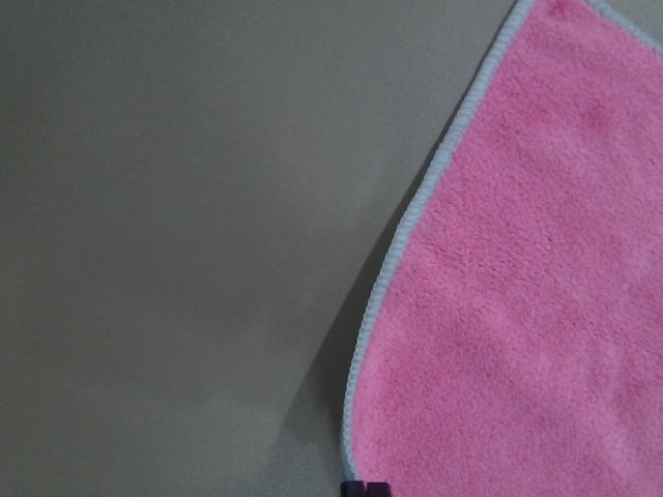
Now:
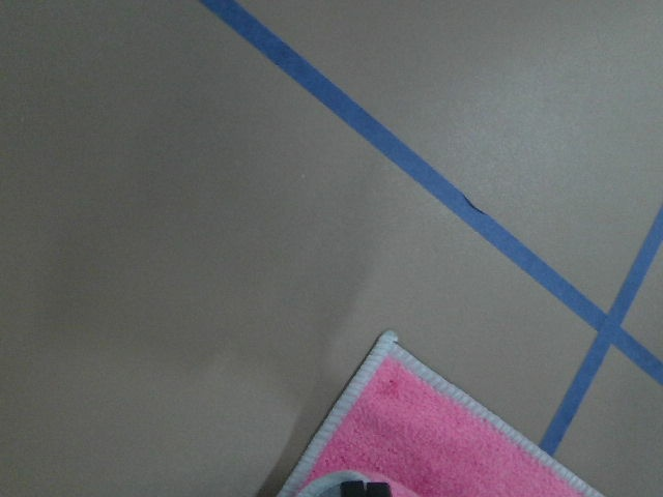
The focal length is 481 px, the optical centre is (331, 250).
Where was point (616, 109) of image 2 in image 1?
out of view
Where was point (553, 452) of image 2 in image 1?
out of view
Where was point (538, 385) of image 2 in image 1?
out of view
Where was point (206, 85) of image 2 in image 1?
out of view
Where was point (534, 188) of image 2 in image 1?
out of view
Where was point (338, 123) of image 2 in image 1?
out of view
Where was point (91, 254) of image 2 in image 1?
out of view
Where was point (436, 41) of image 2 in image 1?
out of view
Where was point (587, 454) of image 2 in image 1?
out of view
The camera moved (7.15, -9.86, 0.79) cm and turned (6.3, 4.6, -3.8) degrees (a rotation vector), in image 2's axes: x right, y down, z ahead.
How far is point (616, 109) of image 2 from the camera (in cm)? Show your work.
Match in image 1: out of view, so can't triangulate
Depth by eye ≈ 25.0 cm
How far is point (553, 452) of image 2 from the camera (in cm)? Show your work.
Match in image 1: out of view, so can't triangulate
Depth by eye ≈ 23.1 cm
